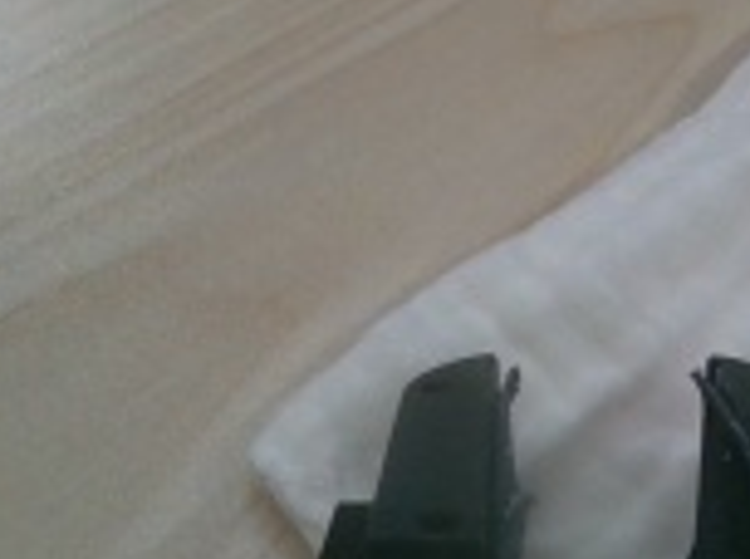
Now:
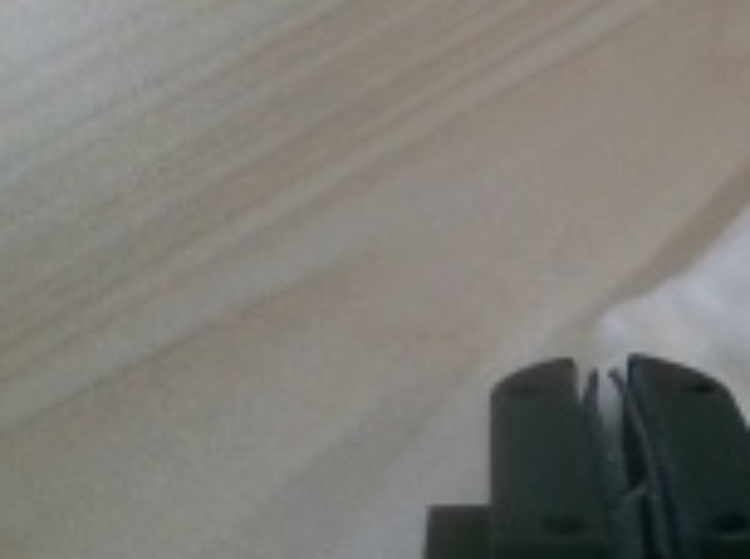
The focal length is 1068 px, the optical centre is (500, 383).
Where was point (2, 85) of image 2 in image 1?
out of view
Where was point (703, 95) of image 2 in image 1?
[528, 70]
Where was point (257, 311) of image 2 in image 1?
[79, 286]
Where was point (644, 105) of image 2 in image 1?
[470, 81]
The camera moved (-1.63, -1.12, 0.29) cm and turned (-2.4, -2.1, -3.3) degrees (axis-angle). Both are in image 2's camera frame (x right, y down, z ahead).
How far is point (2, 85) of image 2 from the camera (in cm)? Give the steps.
Same point in image 1: out of view, so can't triangulate
Depth ≈ 13.7 cm
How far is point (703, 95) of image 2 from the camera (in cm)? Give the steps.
Same point in image 1: (528, 70)
Lens distortion: small
Corrected for the turn = (528, 70) rotated by (2.4, 2.1, 3.3) degrees = (587, 23)
Disparity in x = 587 − 703 = -116 px
Pixels from centre = 587 − 500 = 87 px
Depth = (focal length × move right − pixels from centre × move ahead) ÷ disparity = (1068 × (-1.63) − 87 × 0.29) ÷ (-116) = (-1740.84 − 25.23) ÷ (-116) = -1766.07 ÷ (-116) = 15.2 cm
